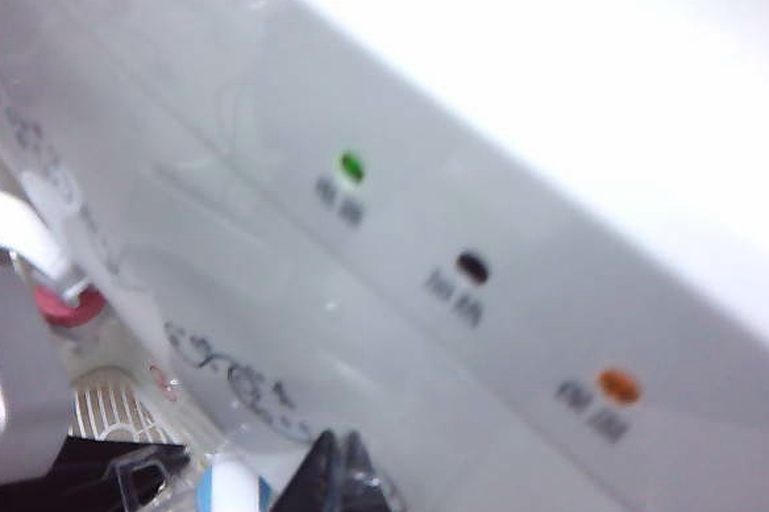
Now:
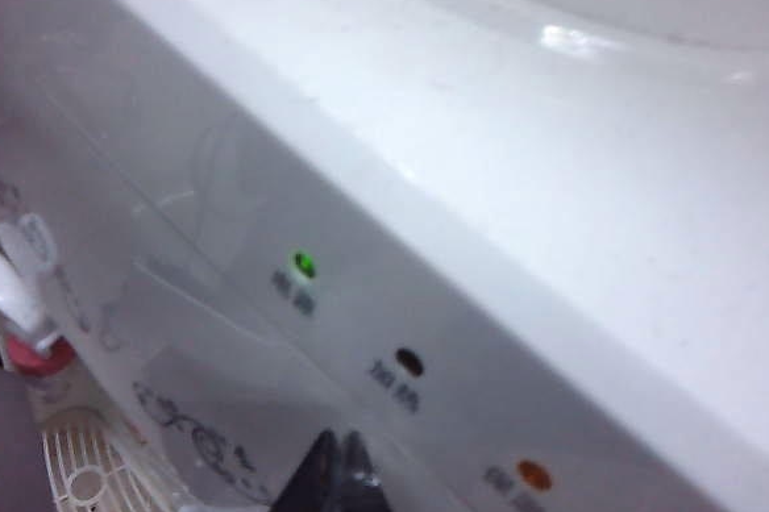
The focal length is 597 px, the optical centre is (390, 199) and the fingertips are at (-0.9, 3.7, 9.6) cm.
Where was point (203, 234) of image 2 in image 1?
[239, 149]
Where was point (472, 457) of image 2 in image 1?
[542, 374]
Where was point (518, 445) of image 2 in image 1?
[600, 351]
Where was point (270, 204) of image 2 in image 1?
[313, 100]
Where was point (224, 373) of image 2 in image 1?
[261, 302]
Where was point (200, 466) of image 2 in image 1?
[236, 408]
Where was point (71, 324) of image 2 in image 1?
[100, 268]
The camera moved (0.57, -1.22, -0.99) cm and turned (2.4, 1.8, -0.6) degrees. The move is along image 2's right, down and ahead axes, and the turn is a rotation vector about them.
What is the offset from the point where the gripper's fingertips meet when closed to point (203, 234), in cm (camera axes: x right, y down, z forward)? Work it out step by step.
In image 1: (239, 149)
Lens distortion: small
Without the rotation = (239, 149) rotated by (-2.4, -1.8, 0.6) degrees = (220, 172)
Shift in y = 172 - 234 = -62 px
Pixels from centre = 172 - 199 = -27 px
Depth = (focal length × move down - pixels from centre × move ahead) / shift = (597 × (-1.22) - (-27) × (-0.99)) / (-62) = (-728.34 - 26.73) / (-62) = -755.07 / (-62) = 12.2 cm
Right of the camera = (x - centre x) × depth / focal length = (203 - 390) × 12.2 / 597 = -3.8 cm
Down from the camera = (y - centre y) × depth / focal length = (234 - 199) × 12.2 / 597 = 0.7 cm
From the fingertips = (right, down, depth) - fingertips = (-3.8, 0.7, 12.2) - (-0.9, 3.7, 9.6) = (-2.9, -3.0, 2.6) cm
Would closing now pinch that exact spot? no
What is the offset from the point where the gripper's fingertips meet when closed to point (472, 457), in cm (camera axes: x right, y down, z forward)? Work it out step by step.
In image 1: (542, 374)
Lens distortion: small
Without the rotation = (542, 374) rotated by (-2.4, -1.8, 0.6) degrees = (522, 402)
Shift in y = 402 - 457 = -55 px
Pixels from centre = 402 - 199 = 203 px
Depth = (focal length × move down - pixels from centre × move ahead) / shift = (597 × (-1.22) - 203 × (-0.99)) / (-55) = (-728.34 - (-200.97)) / (-55) = -527.37 / (-55) = 9.6 cm
Right of the camera = (x - centre x) × depth / focal length = (472 - 390) × 9.6 / 597 = 1.3 cm
Down from the camera = (y - centre y) × depth / focal length = (457 - 199) × 9.6 / 597 = 4.1 cm
From the fingertips = (right, down, depth) - fingertips = (1.3, 4.1, 9.6) - (-0.9, 3.7, 9.6) = (2.2, 0.4, 0.0) cm
Would closing now pinch that exact spot? maybe
